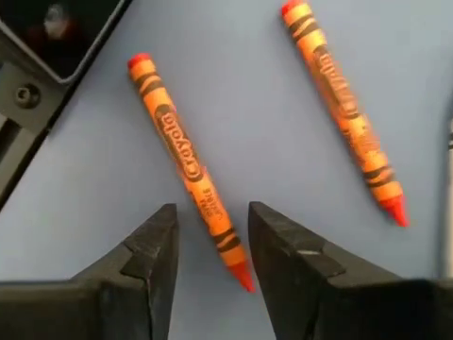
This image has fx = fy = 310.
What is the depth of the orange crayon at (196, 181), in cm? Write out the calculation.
True span ≈ 9.4 cm
Endpoints: (135, 56), (251, 291)
Apparent span = √((251 − 135)² + (291 − 56)²) = 262 px
Depth = focal length × true span / apparent span = 310 × 9.4 / 262 = 11.1 cm
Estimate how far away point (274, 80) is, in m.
0.117
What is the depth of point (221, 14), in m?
0.118
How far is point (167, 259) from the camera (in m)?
0.080
